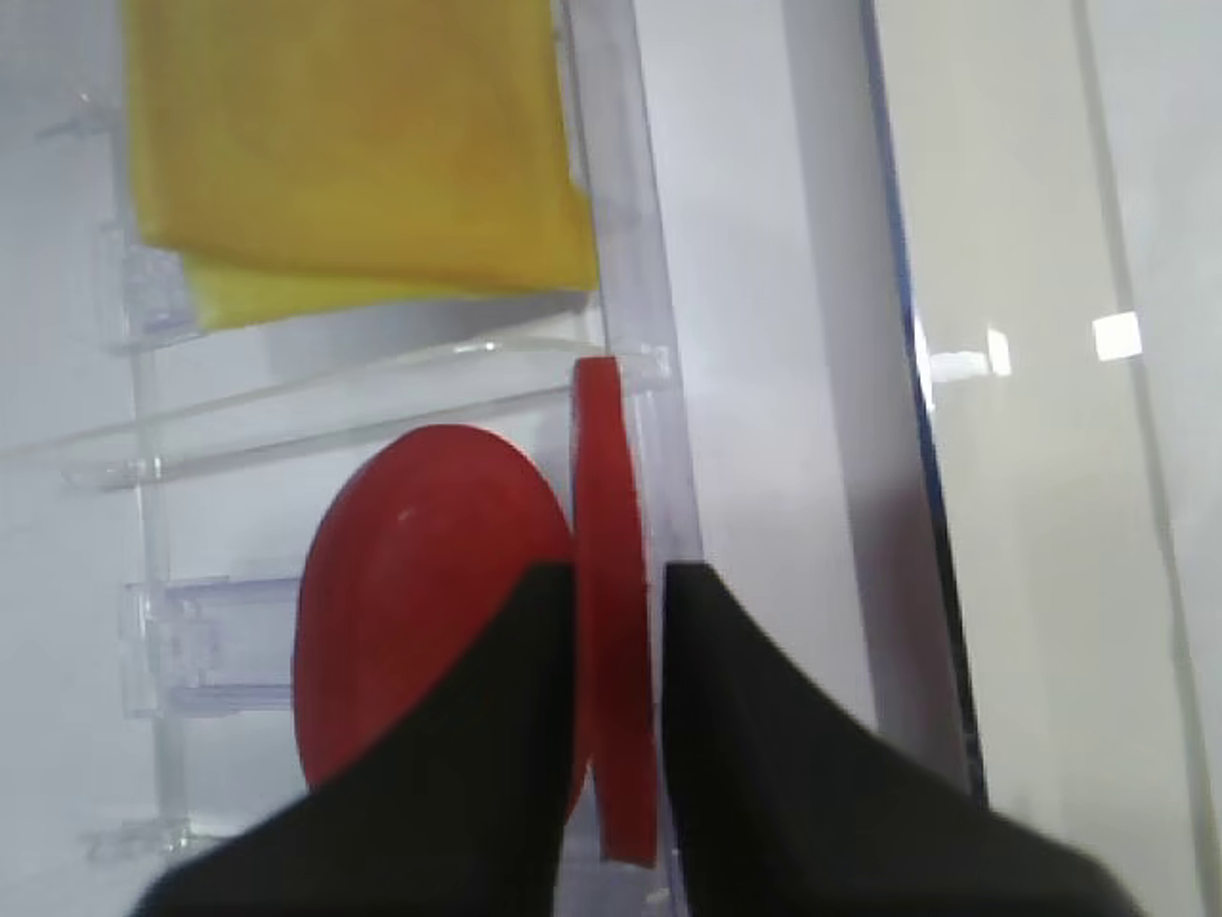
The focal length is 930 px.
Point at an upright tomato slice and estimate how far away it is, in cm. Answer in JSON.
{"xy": [617, 574], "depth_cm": 11.4}
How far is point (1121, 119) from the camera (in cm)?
16.3
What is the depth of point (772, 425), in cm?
19.4
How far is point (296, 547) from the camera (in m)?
0.256
